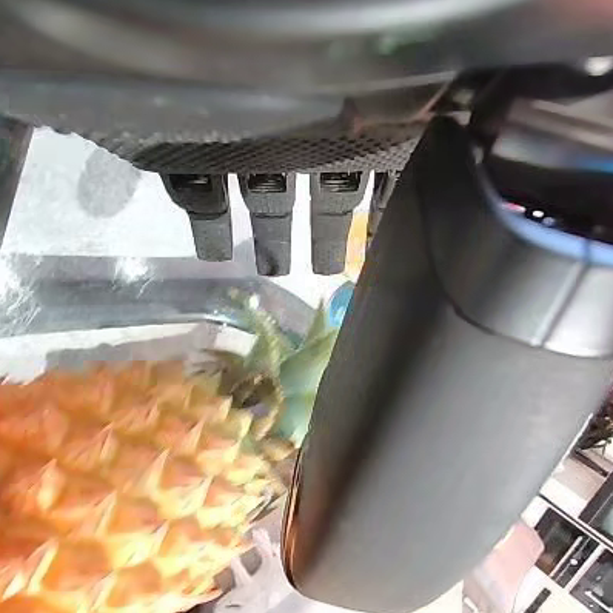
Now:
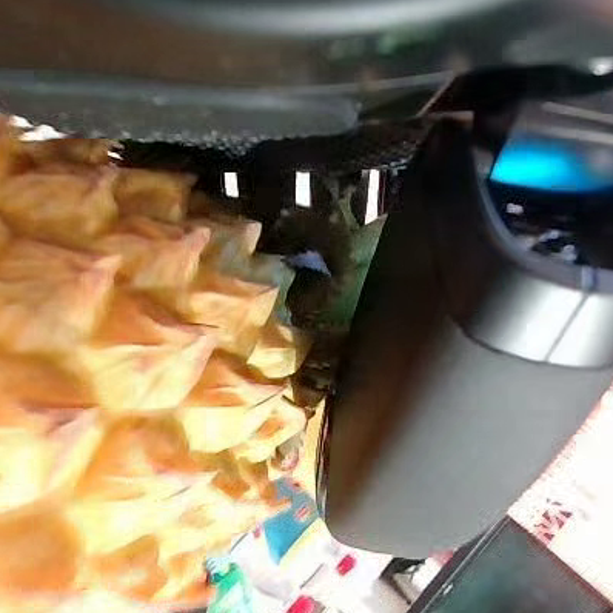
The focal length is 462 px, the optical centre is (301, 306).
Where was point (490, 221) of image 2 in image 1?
on the gripper
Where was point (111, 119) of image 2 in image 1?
on the gripper
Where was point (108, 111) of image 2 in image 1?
on the gripper
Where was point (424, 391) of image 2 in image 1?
on the gripper
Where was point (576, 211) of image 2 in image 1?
on the gripper
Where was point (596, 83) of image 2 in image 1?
on the gripper
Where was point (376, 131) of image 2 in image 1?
on the gripper
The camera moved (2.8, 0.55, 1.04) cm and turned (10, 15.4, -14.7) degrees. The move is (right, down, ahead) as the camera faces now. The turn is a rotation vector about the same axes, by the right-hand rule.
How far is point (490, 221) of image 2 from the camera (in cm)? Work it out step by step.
Same point in image 1: it moves with the camera, so can't triangulate
Depth by eye ≈ 5.0 cm
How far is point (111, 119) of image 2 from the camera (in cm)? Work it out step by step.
Same point in image 1: it moves with the camera, so can't triangulate
Depth by eye ≈ 6.0 cm
